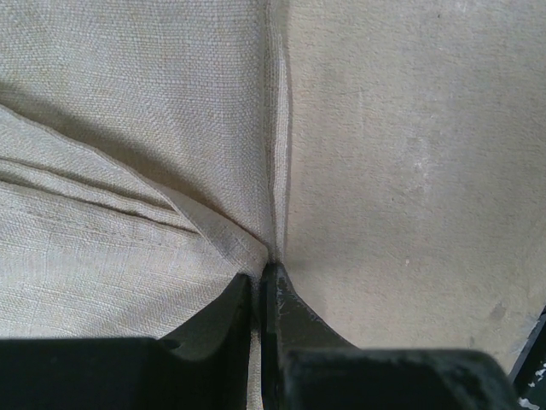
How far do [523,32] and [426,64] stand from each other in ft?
0.092

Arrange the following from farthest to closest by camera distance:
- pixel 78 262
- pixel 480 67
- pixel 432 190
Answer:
pixel 78 262
pixel 432 190
pixel 480 67

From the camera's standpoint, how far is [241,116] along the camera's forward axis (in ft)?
0.398

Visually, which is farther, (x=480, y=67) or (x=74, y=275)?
(x=74, y=275)

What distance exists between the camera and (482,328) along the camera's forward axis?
159mm

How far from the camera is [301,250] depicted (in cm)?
14.7

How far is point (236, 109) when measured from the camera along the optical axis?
120mm

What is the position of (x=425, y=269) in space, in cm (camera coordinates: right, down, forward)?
(6.2, 2.6, 14.7)

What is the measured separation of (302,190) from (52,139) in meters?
0.089

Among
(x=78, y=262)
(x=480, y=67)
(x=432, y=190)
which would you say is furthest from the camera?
(x=78, y=262)

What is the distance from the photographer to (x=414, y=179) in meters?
0.129

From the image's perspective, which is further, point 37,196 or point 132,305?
point 132,305

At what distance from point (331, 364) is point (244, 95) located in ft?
0.327

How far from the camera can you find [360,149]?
126 mm

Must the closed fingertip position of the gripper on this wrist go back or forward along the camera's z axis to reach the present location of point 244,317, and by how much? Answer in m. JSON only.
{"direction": "back", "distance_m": 0.056}

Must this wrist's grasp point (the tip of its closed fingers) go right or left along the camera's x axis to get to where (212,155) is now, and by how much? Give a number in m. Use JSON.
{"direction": "left", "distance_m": 0.018}

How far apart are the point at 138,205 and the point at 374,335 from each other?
0.117m

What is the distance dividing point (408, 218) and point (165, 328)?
0.117m

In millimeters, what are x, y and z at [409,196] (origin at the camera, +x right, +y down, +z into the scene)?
(50, -3, 132)

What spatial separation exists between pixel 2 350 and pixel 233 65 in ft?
0.324

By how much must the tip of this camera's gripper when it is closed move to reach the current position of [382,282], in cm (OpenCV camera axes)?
(4.9, 0.6, 0.3)

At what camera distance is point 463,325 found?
0.522ft

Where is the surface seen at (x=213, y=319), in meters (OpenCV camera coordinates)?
(-0.014, 0.028, 0.090)

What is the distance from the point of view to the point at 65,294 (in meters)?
0.161

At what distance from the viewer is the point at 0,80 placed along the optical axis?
0.123 meters

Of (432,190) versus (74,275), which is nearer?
(432,190)

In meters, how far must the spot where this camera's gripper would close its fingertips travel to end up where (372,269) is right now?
0.044
